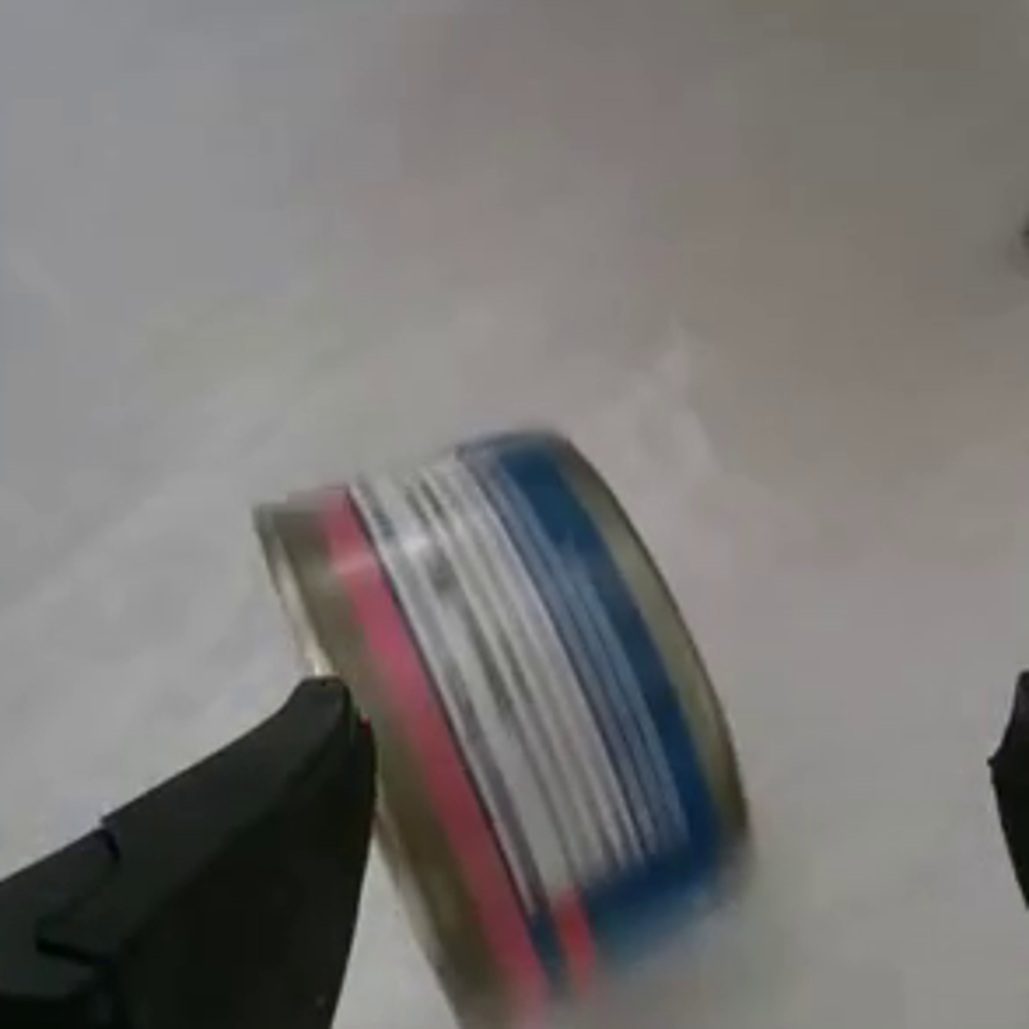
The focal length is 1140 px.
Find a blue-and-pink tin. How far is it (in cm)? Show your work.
Position in the image: (516, 726)
Edges: (424, 466), (625, 958)
Apparent size = √((625 - 424)² + (958 - 466)²) = 531 px
Actual size ≈ 6.8 cm
Distance from the camera = focal length × actual size / apparent size = 1140 × 6.8 / 531 = 14.6 cm
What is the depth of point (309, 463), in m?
0.24
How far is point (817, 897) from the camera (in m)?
0.21
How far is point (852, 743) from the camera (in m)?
0.22
